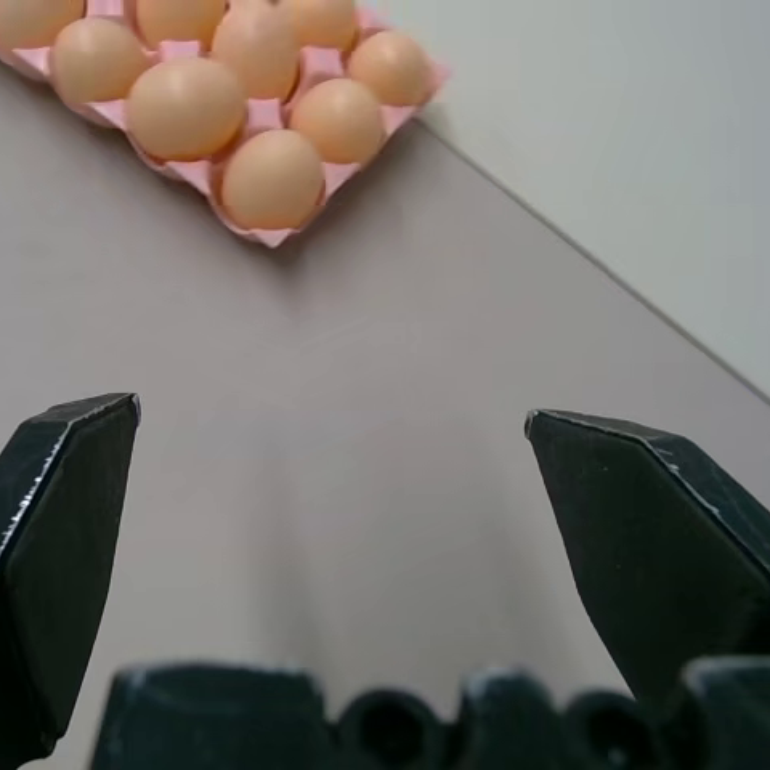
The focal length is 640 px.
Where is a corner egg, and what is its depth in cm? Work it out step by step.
Pixel: (98, 60)
Endpoints: (51, 64), (145, 54)
Size in the image = √((145 − 51)² + (64 − 54)²) = 95 px
True size ≈ 4.0 cm
Distance from the camera = focal length × true size / size in the image = 640 × 4.0 / 95 = 26.9 cm
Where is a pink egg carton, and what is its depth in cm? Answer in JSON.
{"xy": [323, 64], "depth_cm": 28.6}
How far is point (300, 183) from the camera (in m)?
0.251
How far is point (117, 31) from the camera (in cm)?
26.8
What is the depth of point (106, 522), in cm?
8.6
